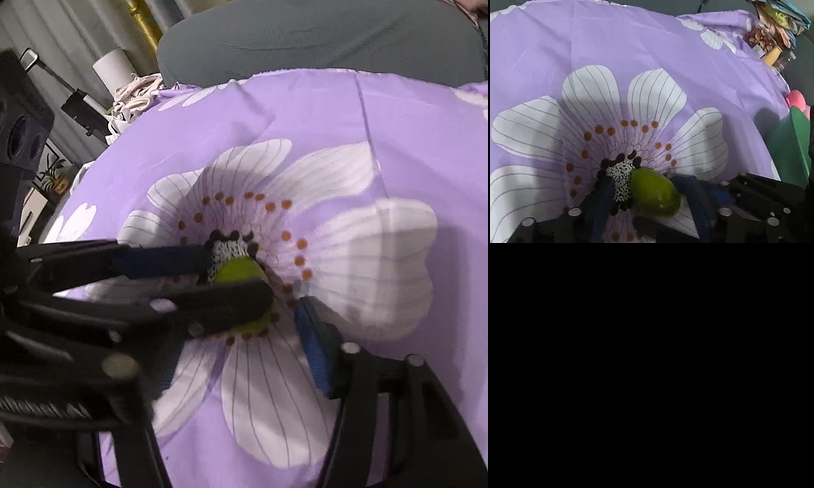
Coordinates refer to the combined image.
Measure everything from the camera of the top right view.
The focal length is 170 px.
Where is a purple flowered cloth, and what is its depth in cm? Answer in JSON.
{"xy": [543, 57], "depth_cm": 14.0}
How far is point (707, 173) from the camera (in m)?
0.165
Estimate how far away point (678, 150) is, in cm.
15.2
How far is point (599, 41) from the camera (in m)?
0.199
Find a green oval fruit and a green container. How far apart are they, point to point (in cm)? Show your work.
Green oval fruit: at (656, 196), depth ~ 11.2 cm
Green container: at (794, 146), depth ~ 16.2 cm
Gap across the image ~ 18.6 cm
Depth gap = 16.2 - 11.2 = 5.0 cm
Distance = sqrt(gap across the image**2 + depth gap**2) = sqrt(18.6**2 + 5.0**2) = 19.3 cm
